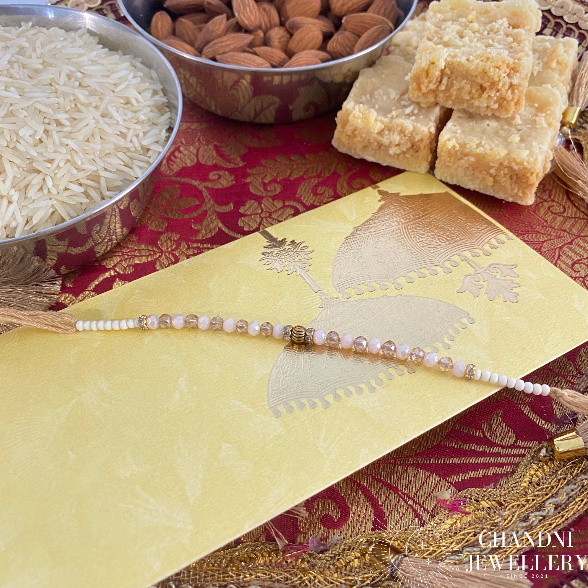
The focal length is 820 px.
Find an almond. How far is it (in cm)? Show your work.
Position in the image: (243, 60)
Edge pixels: (216, 57), (271, 66)
Span in pixels = sqrt((271 - 216)^2 + (66 - 57)^2) = 56 px
Actual span ≈ 2.2 cm
Distance = focal length * actual span / span in pixels = 820 * 2.2 / 56 = 32.2 cm
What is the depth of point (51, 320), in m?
0.278
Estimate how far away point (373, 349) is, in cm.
27.6
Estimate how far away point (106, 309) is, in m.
0.288
